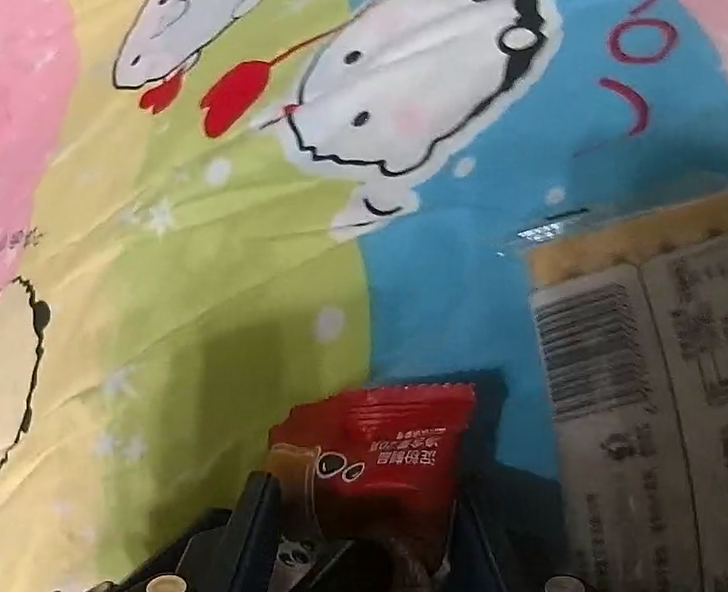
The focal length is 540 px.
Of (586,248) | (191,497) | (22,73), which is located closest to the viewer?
(586,248)

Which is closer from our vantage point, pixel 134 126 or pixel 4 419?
pixel 4 419

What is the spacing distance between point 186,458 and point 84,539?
0.229 feet

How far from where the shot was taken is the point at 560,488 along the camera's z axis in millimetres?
90

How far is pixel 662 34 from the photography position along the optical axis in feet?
0.43

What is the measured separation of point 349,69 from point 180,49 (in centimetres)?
14.7

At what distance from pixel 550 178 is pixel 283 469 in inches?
3.88

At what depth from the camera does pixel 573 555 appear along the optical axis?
8.3 centimetres

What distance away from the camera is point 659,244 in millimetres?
96

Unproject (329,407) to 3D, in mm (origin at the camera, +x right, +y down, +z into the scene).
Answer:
(-8, 26, 124)

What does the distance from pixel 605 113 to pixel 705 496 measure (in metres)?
0.10

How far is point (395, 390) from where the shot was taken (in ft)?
0.39

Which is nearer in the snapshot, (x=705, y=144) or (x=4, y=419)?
(x=705, y=144)

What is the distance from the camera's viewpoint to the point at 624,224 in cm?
10.2

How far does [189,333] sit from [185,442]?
0.04 meters

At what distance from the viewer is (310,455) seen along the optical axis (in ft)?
0.38

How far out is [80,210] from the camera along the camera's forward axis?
0.27 m

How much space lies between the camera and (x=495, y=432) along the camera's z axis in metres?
0.12

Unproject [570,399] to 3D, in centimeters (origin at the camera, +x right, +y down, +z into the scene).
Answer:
(3.9, 1.9, 9.5)

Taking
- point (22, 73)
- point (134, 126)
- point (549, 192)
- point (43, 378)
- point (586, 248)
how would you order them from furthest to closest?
1. point (22, 73)
2. point (134, 126)
3. point (43, 378)
4. point (549, 192)
5. point (586, 248)

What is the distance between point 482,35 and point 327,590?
0.556ft

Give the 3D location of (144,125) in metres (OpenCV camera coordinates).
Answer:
(-0.118, -0.094, 0.263)
